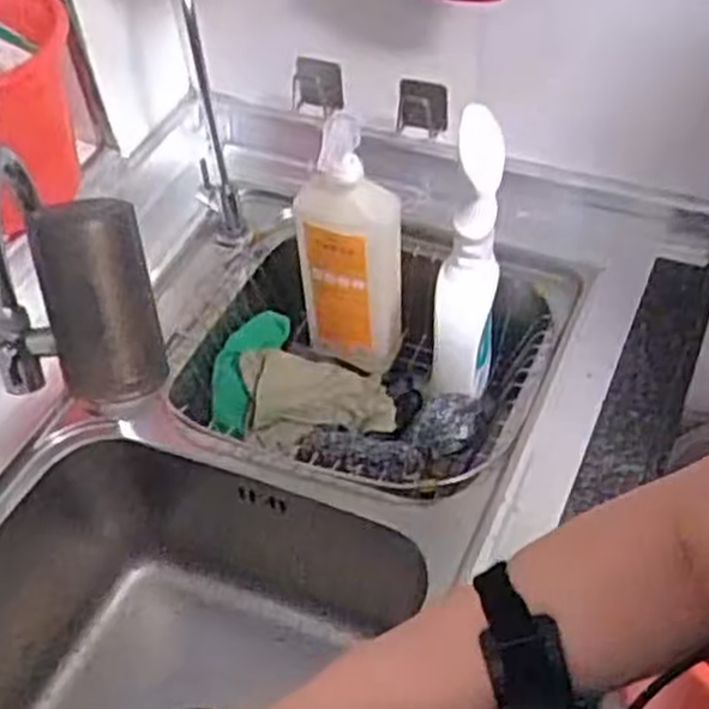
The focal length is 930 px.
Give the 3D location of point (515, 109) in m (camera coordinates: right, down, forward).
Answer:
(0.131, -0.193, 0.780)

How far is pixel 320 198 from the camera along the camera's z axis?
758 mm

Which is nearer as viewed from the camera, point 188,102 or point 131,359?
point 131,359

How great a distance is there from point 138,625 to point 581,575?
0.559m

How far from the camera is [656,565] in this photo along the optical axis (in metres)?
0.385

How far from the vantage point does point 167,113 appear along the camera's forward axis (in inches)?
36.55

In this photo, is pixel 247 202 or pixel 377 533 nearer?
pixel 377 533

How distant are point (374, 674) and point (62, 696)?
508 millimetres

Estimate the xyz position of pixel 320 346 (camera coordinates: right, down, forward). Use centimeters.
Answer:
(-3.0, -0.5, 88.5)

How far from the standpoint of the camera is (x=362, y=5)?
73.7 centimetres

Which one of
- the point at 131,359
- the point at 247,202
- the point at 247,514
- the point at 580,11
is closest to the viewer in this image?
the point at 131,359

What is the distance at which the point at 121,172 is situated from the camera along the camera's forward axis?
893 millimetres

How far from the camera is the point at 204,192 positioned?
89.3cm

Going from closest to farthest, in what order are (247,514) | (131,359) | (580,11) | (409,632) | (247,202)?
1. (409,632)
2. (131,359)
3. (580,11)
4. (247,514)
5. (247,202)

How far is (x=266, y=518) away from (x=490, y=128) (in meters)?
0.350

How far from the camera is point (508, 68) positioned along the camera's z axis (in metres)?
0.750

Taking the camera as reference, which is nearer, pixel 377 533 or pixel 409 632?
pixel 409 632

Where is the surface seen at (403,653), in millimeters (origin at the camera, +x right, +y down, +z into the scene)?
(23, 139, 418)

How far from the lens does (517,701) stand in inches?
15.96

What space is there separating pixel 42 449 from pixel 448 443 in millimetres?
334

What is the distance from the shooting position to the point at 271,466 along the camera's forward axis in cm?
74.3

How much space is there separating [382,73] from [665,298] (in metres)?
0.300

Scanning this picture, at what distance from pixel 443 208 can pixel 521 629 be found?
56.0 cm
